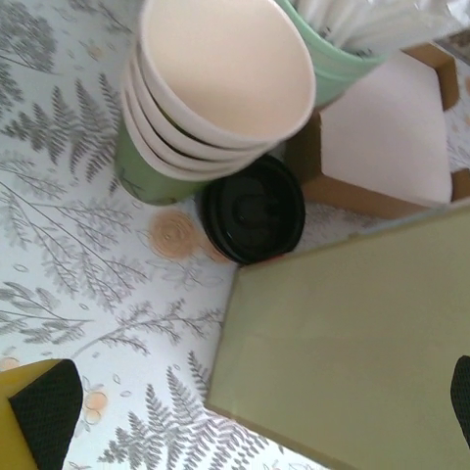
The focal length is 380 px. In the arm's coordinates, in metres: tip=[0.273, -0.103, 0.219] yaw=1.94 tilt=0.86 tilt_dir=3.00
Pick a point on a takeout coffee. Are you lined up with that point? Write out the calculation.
Takeout coffee: pixel (253, 209)
Going straight down, the gripper lands at: (121, 355)
Gap right in the image ~ 0.093 m
Gap up in the image ~ 0.115 m
Image right, in the arm's axes = (cos(yaw), sin(yaw)) = (cos(1.94), sin(1.94)) = (-0.361, 0.933)
Image up, in the arm's axes = (-sin(yaw), cos(yaw)) = (-0.933, -0.361)
Move = gap right * image right + gap up * image up = 0.093 * (-0.361, 0.933) + 0.115 * (-0.933, -0.361) = (-0.141, 0.045) m
New position = tip + move = (0.273, -0.103) + (-0.141, 0.045) = (0.132, -0.058) m
Length of the move = sqrt((-0.141)**2 + 0.045**2) = 0.148 m
Lined up (within 0.02 m)? 0.148 >= 0.02, so no
